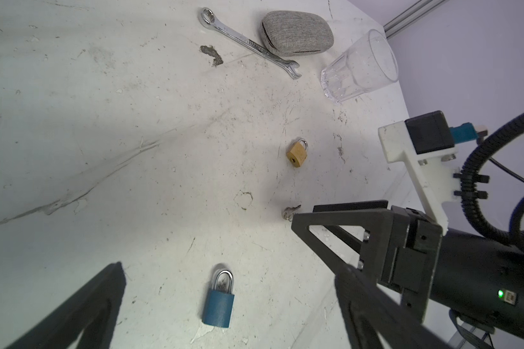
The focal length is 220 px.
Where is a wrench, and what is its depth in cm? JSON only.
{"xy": [209, 20], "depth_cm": 27.4}
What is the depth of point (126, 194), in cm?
18.1
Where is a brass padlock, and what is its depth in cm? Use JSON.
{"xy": [296, 154], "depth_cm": 28.6}
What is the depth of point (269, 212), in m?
0.254
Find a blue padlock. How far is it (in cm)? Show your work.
Pixel: (219, 300)
Edges: (207, 295), (233, 300)
Size in pixels = √((233 − 207)² + (300 − 295)²) = 26 px
Physical size ≈ 2.4 cm
Depth = focal length × physical size / size in pixels = 220 × 2.4 / 26 = 20.3 cm
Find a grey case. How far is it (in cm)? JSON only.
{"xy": [296, 33], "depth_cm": 31.2}
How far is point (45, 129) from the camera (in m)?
0.164
